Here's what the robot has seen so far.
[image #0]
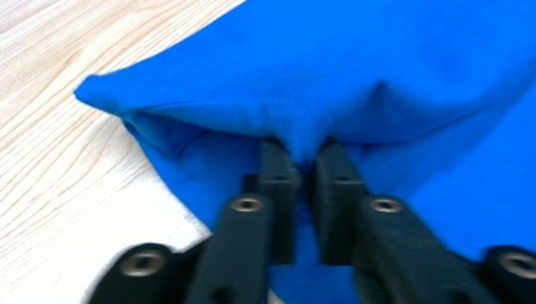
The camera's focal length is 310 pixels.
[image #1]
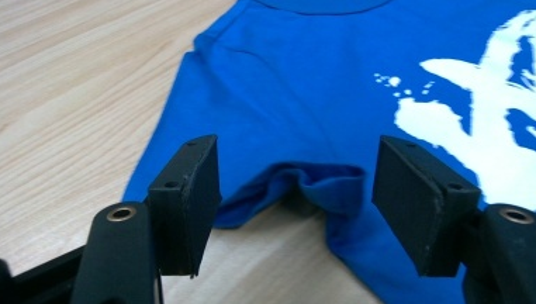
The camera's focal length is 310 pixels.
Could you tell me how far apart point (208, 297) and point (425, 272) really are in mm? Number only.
86

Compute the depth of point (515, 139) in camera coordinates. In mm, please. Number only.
154

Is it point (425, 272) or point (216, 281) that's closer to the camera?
point (425, 272)

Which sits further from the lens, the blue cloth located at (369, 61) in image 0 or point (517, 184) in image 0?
blue cloth located at (369, 61) in image 0

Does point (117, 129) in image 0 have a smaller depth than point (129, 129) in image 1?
yes

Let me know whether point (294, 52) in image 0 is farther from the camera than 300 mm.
no

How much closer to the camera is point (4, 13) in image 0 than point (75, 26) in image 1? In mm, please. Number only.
33

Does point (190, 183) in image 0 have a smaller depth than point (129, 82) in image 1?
yes

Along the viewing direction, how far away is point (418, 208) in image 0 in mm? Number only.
107

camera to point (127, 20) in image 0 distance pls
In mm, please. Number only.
192

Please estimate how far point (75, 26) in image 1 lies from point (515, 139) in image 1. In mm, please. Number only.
302

